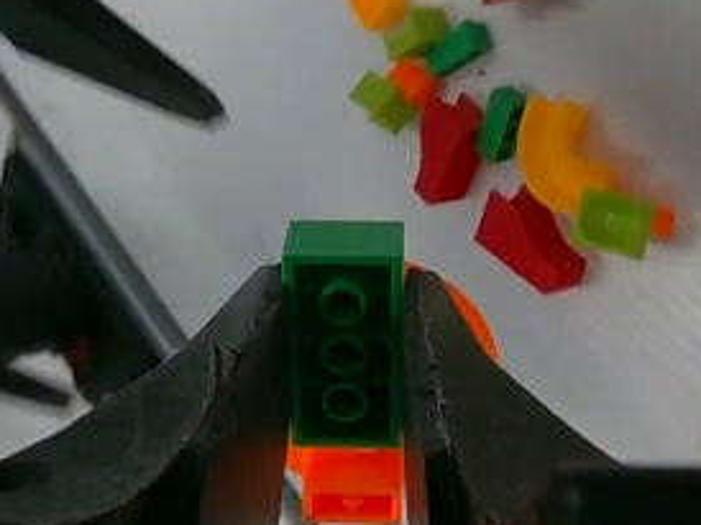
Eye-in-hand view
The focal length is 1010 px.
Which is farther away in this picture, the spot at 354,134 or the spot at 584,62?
That's the spot at 354,134.

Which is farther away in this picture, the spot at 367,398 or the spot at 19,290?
That's the spot at 19,290.

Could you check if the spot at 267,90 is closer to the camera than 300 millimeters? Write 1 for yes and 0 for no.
0

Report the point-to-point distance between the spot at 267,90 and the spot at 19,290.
213 millimeters or so.

